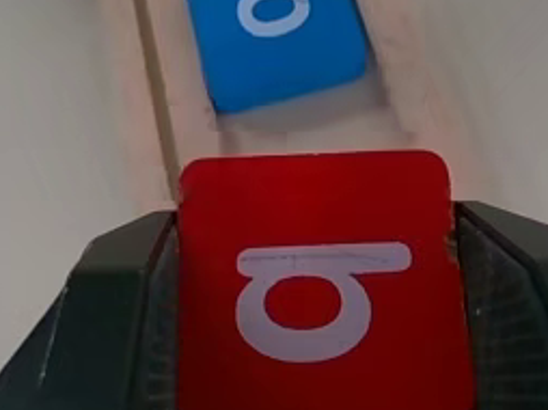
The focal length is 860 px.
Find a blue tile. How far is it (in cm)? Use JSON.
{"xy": [275, 20], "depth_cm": 17.1}
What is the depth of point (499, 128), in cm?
16.9
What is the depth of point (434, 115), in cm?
16.9
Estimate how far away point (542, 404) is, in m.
0.069
